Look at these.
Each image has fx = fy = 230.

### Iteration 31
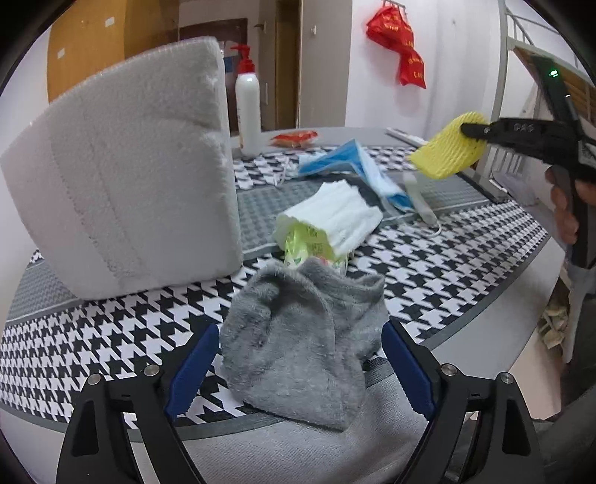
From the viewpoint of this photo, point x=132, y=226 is 11.5 centimetres away.
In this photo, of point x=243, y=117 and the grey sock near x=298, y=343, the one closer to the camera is the grey sock near x=298, y=343.

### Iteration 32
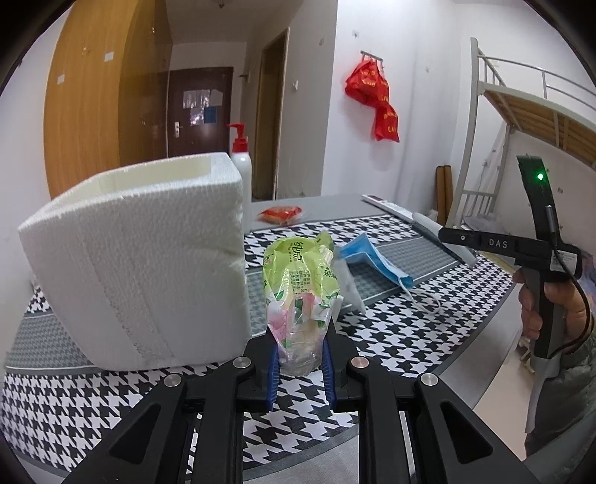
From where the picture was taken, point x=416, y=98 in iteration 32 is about 138.5 centimetres away.
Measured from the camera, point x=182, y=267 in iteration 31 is 15.2 centimetres away.
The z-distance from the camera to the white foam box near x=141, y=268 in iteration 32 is 11.8 centimetres.
